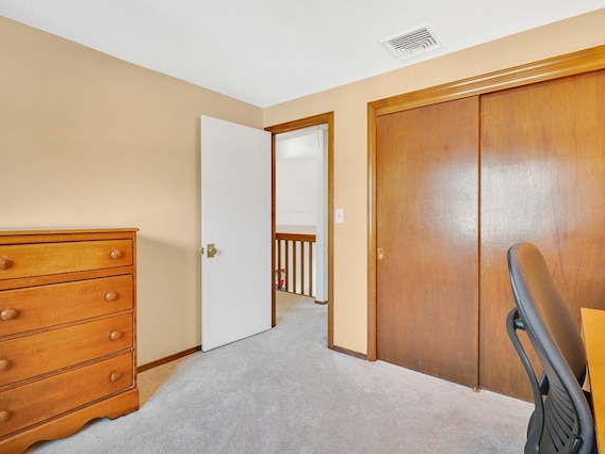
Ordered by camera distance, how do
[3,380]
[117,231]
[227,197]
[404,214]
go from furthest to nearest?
[227,197] > [404,214] > [117,231] > [3,380]

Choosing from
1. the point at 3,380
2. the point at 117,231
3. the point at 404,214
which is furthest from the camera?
the point at 404,214

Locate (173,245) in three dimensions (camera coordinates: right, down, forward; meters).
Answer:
(-1.05, 0.15, 2.67)

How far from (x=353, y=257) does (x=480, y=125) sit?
4.42 feet

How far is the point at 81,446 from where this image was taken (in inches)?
66.7

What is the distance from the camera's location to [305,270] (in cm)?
519

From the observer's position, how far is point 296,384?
226 centimetres

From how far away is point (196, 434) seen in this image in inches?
69.5

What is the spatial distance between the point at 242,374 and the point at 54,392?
112cm

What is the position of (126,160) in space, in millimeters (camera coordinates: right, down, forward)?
(-1275, -481, 2383)

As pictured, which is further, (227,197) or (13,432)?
(227,197)

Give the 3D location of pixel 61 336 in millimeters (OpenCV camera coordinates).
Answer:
(-1251, 568, 1719)

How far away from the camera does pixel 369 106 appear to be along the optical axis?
8.52ft

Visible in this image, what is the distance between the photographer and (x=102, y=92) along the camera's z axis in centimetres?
227

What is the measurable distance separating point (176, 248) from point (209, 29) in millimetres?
1621

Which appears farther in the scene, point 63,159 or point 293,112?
point 293,112

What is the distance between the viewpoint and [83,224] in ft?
7.15

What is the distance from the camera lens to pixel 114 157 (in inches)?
91.6

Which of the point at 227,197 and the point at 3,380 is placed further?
the point at 227,197

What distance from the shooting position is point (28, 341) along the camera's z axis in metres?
1.62

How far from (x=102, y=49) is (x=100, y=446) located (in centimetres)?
241

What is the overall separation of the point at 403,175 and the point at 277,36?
1299mm

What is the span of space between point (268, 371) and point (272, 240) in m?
1.33
